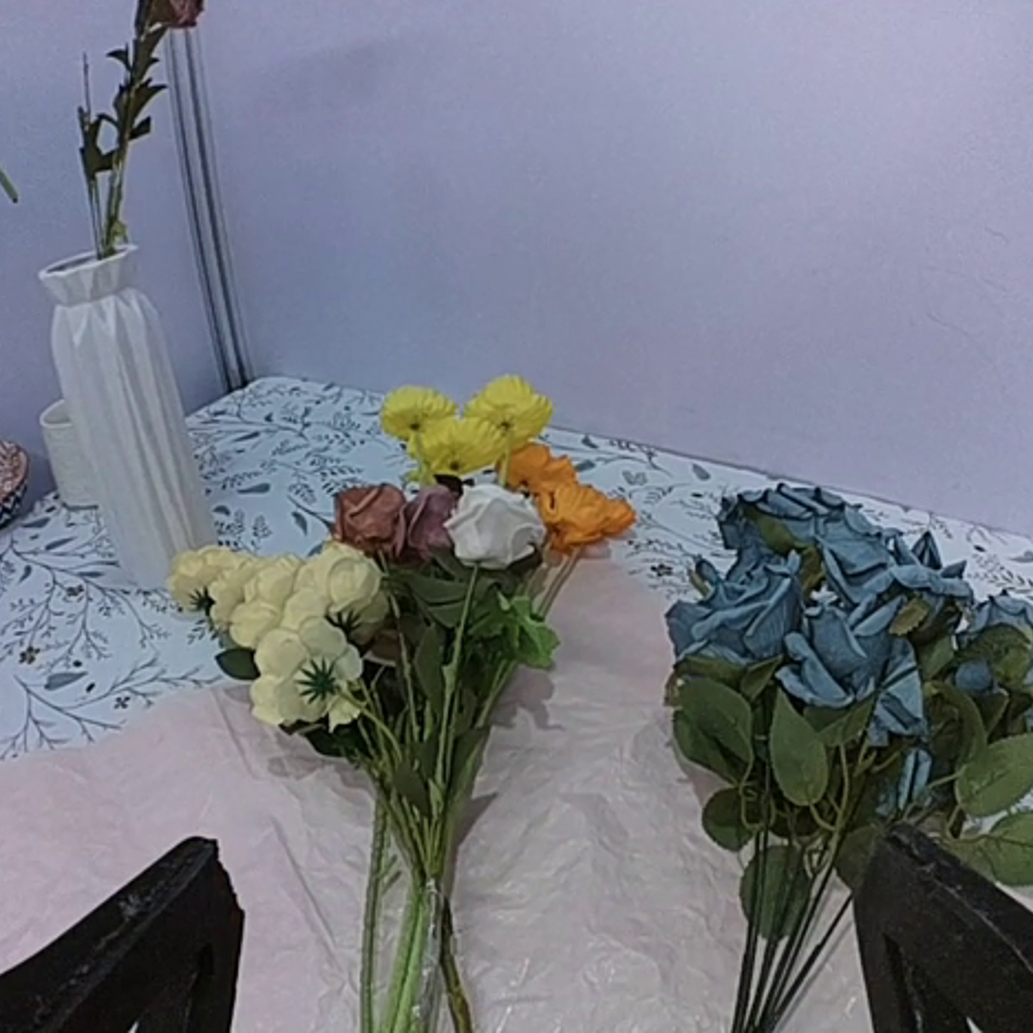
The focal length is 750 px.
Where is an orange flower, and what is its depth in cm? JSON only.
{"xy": [581, 515], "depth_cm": 50.7}
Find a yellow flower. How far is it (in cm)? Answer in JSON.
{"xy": [413, 409], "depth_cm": 48.7}
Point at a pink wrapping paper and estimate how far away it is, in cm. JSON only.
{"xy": [594, 899], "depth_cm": 29.0}
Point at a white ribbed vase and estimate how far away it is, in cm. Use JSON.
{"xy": [109, 349], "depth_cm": 41.2}
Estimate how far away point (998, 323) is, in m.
0.445
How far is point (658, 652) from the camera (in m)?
0.428
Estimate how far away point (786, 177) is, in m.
0.479
